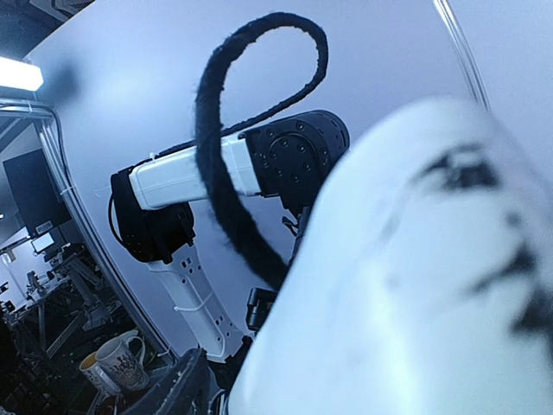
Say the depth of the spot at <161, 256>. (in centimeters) Estimated at 34.8 cm.
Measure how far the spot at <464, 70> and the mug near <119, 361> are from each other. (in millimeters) Best guess: 1137 mm.
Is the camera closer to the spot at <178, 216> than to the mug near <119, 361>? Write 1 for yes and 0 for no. 1
